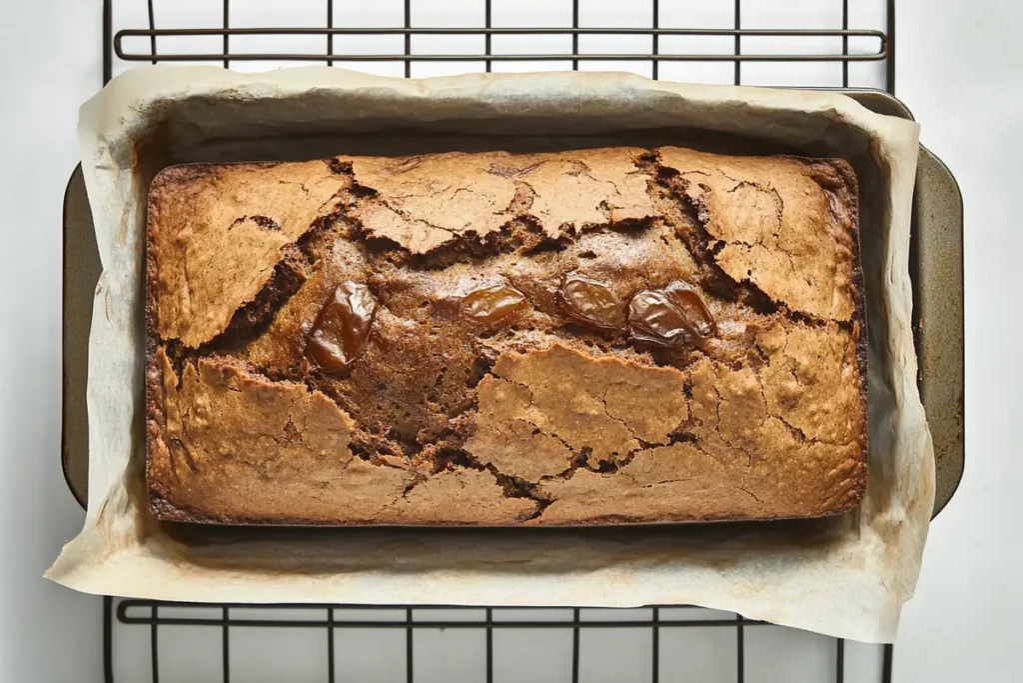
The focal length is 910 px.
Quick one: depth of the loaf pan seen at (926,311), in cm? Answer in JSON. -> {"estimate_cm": 29.8}
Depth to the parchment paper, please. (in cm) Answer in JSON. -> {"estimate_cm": 31.7}
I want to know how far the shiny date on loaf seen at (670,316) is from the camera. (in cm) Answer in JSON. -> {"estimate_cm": 28.1}
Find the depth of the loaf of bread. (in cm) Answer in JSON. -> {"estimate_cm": 28.5}
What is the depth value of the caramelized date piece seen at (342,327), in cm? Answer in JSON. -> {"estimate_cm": 28.4}
